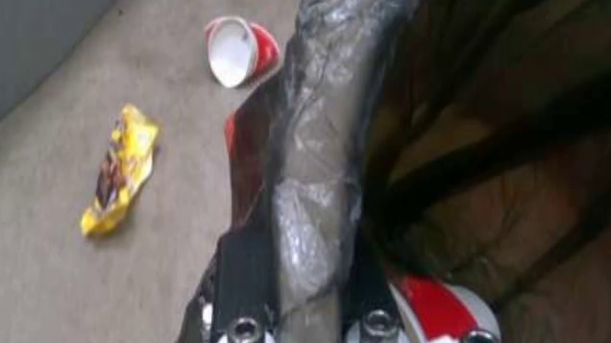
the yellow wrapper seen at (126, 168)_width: 6 centimeters
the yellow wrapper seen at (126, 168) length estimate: 18 centimeters
